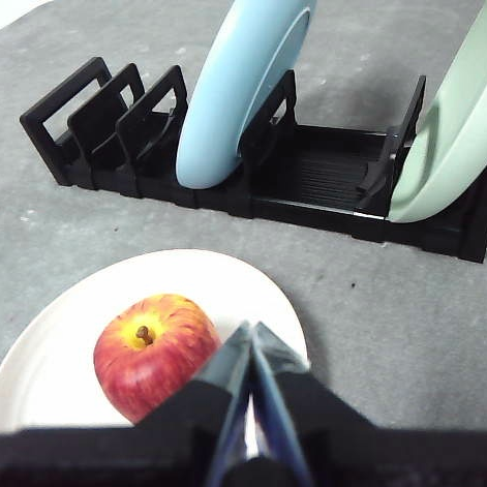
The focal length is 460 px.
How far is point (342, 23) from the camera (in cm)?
60.5
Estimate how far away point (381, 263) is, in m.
0.34
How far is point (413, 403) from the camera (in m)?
0.26
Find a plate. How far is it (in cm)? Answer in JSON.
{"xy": [44, 387], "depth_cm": 30.4}
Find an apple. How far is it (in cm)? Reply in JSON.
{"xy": [153, 346], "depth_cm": 24.3}
